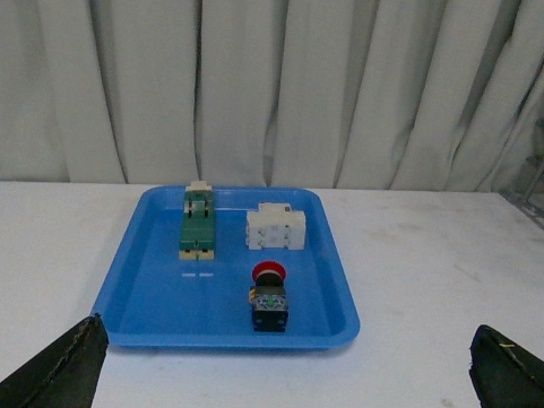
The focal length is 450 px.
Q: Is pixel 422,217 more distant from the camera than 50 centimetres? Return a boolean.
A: true
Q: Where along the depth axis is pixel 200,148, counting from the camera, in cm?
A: Seen from the camera, pixel 200,148 lies at a depth of 70.7 centimetres.
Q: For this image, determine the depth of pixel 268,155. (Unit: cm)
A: The distance from the camera to pixel 268,155 is 72.8 centimetres.
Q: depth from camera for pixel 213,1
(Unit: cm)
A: The image puts pixel 213,1 at a depth of 59.1 centimetres.
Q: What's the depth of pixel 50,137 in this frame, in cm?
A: In camera coordinates, pixel 50,137 has a depth of 69.0 centimetres.
